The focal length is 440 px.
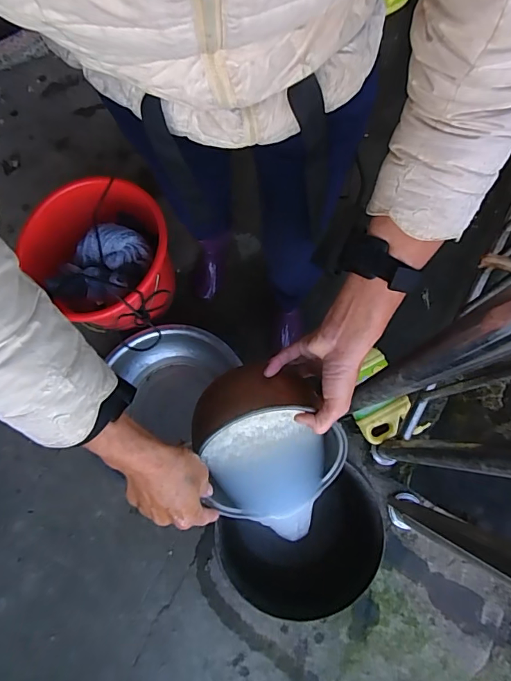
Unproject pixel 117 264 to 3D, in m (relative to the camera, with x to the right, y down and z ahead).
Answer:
(-0.340, -0.189, 1.075)

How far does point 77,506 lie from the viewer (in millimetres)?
1237

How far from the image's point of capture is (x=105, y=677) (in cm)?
110.7

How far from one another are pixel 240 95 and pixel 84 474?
115.1 centimetres

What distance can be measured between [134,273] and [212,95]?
820 mm

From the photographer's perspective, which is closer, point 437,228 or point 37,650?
point 437,228

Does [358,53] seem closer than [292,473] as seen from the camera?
Yes

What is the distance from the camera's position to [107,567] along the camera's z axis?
1167 mm

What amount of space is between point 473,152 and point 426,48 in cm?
8.0

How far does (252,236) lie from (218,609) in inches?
41.16

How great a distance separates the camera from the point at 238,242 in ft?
4.529

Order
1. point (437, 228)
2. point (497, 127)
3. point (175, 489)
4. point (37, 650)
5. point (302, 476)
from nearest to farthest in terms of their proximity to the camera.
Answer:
1. point (497, 127)
2. point (437, 228)
3. point (175, 489)
4. point (302, 476)
5. point (37, 650)

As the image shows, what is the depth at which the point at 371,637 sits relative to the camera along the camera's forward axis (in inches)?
45.30

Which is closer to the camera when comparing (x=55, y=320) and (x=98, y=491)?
(x=55, y=320)

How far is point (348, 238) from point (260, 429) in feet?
0.840

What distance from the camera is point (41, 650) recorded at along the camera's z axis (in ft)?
3.681

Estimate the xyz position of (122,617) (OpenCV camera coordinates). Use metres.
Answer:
(-0.333, 0.692, 1.135)

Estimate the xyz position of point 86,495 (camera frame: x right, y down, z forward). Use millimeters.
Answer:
(-467, 426, 1235)

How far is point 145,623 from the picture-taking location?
3.726ft

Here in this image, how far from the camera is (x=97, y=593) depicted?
3.775 ft

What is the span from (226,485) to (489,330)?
348mm

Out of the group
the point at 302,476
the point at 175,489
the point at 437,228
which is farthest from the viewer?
the point at 302,476

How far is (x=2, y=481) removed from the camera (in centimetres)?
124.9
